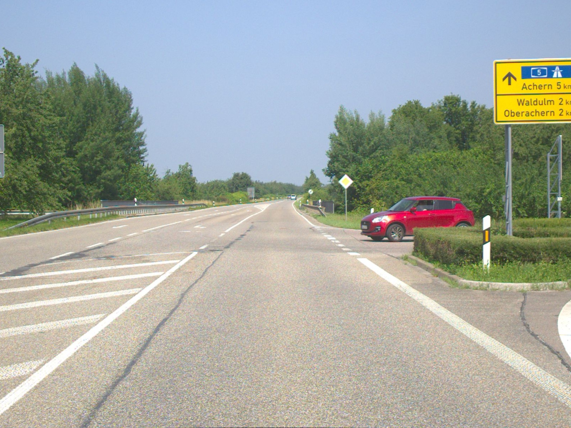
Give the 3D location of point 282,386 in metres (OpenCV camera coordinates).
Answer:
(-0.02, 1.37, 9.78)

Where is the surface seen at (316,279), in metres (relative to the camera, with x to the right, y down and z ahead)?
(0.55, 1.17, 21.96)

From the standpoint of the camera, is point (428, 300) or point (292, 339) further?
point (428, 300)

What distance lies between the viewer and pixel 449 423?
27.4 feet

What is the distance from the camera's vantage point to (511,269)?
2073 centimetres

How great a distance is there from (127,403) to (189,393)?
2.12ft

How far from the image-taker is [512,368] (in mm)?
10829

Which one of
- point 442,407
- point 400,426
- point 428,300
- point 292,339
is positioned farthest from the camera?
point 428,300

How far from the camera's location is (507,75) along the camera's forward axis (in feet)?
83.0

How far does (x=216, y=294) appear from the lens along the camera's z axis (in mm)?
18836

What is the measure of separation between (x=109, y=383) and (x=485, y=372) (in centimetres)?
328

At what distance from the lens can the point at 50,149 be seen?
72.6m

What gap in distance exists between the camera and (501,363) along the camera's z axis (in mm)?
11174

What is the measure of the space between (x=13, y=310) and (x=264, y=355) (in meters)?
5.57

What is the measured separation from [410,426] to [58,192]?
66177mm

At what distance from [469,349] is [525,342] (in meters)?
0.91

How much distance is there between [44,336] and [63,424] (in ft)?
16.5

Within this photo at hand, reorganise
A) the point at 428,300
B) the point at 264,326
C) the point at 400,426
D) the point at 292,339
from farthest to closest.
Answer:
the point at 428,300 > the point at 264,326 > the point at 292,339 > the point at 400,426

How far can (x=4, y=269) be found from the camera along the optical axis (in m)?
24.7

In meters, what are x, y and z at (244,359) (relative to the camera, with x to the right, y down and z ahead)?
(-0.38, 1.35, 11.37)

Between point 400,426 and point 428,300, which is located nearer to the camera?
point 400,426

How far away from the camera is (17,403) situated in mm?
8905
